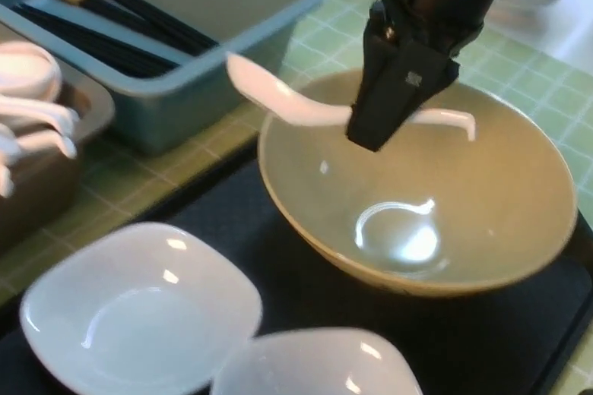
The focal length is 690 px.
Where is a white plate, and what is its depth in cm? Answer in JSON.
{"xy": [139, 313], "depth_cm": 44.3}
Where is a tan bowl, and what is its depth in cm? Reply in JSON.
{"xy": [439, 214], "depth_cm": 54.7}
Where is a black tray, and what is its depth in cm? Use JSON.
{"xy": [486, 343], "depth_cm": 48.1}
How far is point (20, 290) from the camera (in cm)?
45.4
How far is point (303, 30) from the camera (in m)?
0.722
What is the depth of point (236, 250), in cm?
50.3
